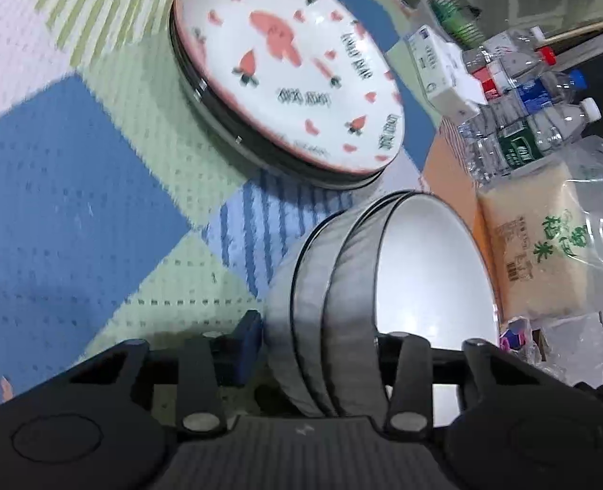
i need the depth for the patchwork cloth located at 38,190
About 5.2 inches from the camera.
